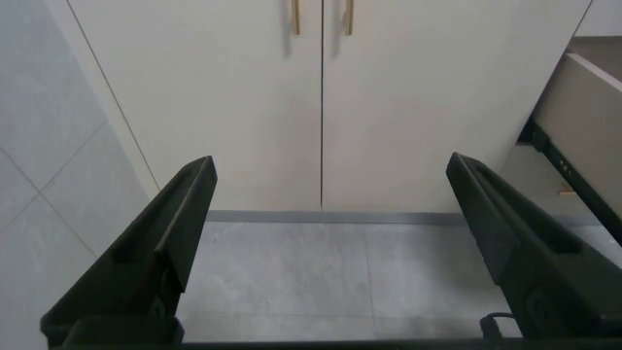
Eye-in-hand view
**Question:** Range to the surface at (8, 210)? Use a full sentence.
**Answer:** From where the picture was taken, the surface at (8, 210) is about 0.445m away.

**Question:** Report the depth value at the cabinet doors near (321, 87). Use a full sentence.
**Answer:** The cabinet doors near (321, 87) lie at roughly 0.578m from the camera.

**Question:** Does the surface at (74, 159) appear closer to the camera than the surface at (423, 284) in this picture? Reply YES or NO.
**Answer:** YES

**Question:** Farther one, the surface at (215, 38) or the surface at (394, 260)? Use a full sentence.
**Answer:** Seen from the camera, of the surface at (215, 38) and the surface at (394, 260) the further one is the surface at (394, 260).

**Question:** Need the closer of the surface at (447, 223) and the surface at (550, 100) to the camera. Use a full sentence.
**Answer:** Weighing the surface at (447, 223) against the surface at (550, 100) for camera distance, the nearer is the surface at (550, 100).

